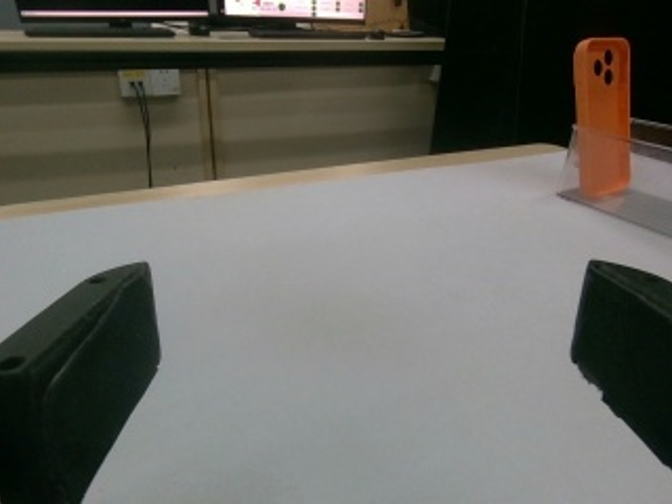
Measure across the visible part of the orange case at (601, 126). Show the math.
True size ≈ 15.1 cm
Opposite edges: (601, 38), (601, 196)
Size in the image = 196 - 38 = 158 px
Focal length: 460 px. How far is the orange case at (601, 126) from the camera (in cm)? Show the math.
Distance from the camera = focal length * true size / size in the image = 460 * 15.1 / 158 = 44.0 cm
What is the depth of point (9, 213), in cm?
43.7
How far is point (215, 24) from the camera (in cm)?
162.5
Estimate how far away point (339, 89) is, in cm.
161.6
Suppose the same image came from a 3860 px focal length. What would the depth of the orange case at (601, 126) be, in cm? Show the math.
Distance from the camera = focal length * true size / size in the image = 3860 * 15.1 / 158 = 368.9 cm
